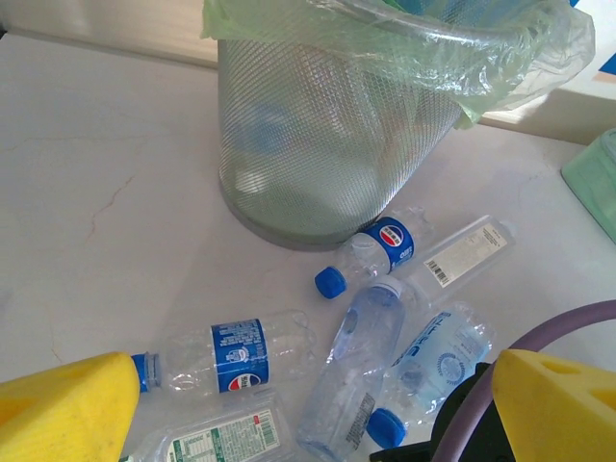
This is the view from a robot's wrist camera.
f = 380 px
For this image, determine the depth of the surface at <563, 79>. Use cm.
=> 26.7 cm
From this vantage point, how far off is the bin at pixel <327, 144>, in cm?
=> 29.2 cm
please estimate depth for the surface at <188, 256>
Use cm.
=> 40.1 cm
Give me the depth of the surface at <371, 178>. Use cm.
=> 33.6 cm
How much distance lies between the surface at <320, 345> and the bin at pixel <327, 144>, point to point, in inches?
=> 8.0 in
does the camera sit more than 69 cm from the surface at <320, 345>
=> no
